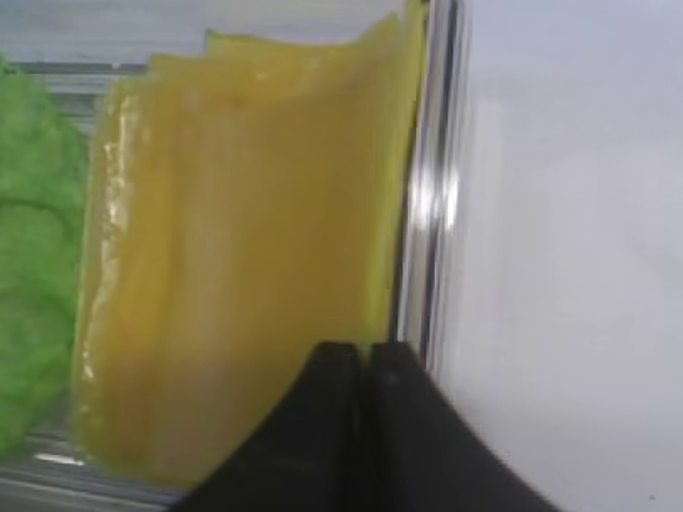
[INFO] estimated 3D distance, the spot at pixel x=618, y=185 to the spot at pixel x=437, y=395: 10.9 centimetres
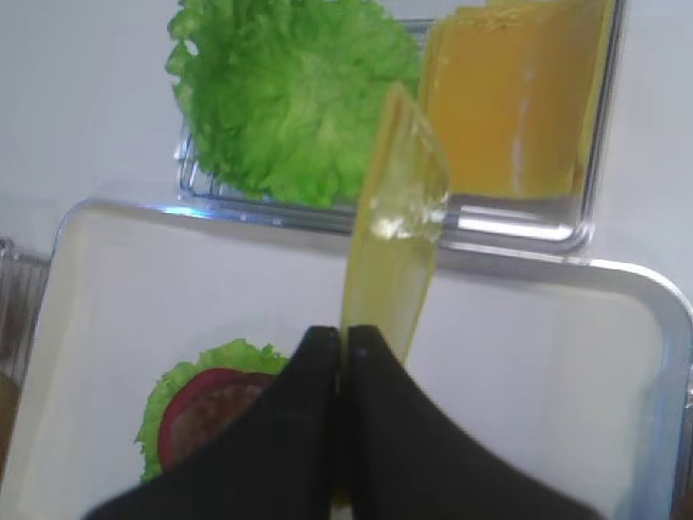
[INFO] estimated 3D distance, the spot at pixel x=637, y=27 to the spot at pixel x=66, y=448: 40.9 centimetres
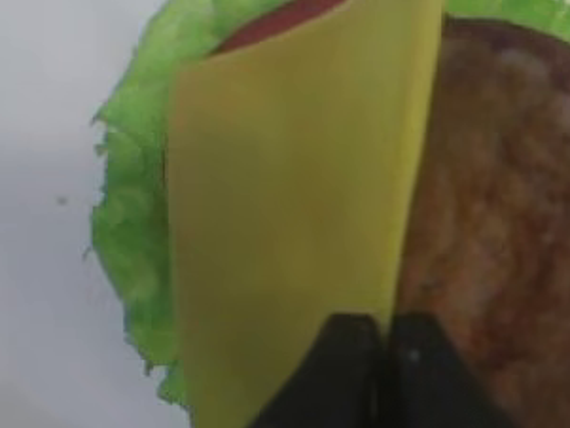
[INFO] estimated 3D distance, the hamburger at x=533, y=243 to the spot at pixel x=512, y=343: 1.8 centimetres
